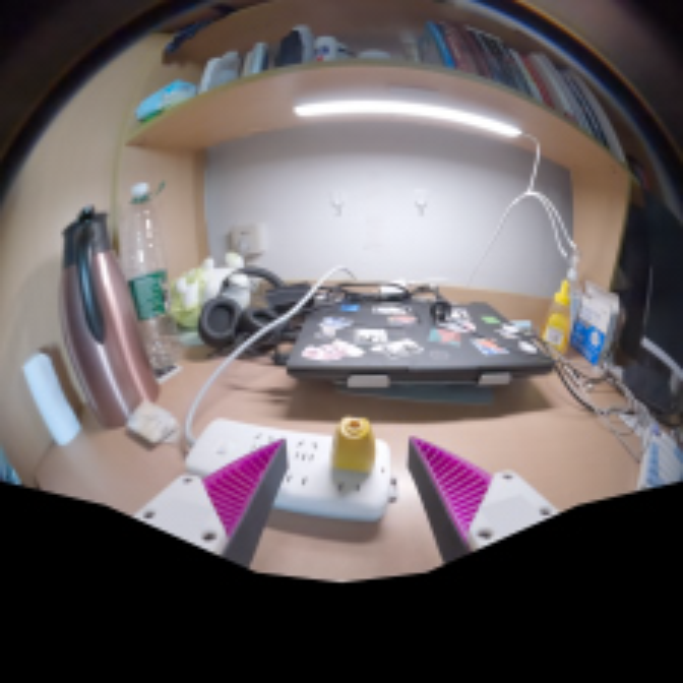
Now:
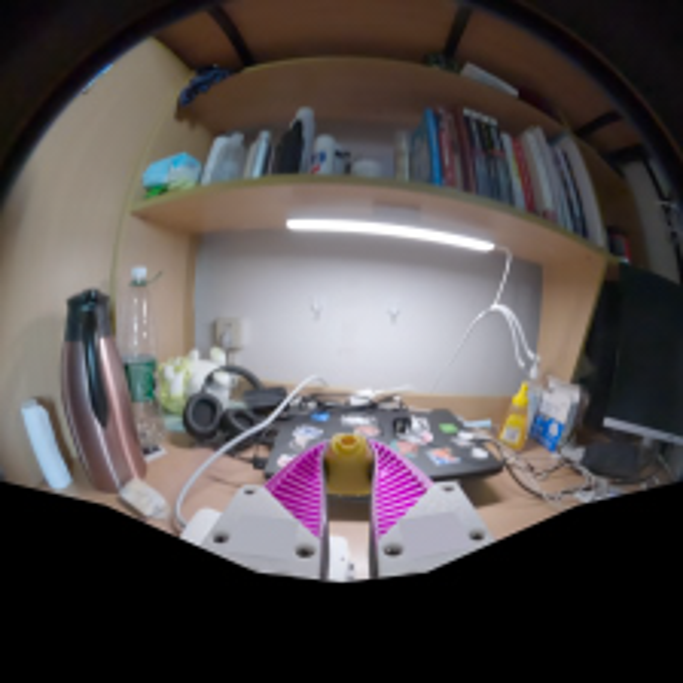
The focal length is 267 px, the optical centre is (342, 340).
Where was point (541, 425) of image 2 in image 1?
[581, 333]
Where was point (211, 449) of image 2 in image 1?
[228, 355]
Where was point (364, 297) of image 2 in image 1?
[388, 189]
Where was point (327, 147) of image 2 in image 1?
[329, 43]
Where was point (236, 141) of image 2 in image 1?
[230, 57]
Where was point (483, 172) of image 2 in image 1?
[497, 68]
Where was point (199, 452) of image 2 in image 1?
[216, 362]
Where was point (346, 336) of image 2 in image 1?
[371, 231]
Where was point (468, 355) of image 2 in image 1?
[502, 252]
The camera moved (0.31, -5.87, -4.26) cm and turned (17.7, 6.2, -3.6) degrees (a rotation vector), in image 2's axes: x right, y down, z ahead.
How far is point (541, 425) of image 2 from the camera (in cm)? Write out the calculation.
Match in image 1: (581, 333)
Lens distortion: too large to triangulate
Depth by eye ≈ 48.4 cm
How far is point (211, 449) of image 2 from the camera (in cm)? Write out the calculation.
Match in image 1: (228, 355)
Lens distortion: too large to triangulate
Depth by eye ≈ 41.5 cm
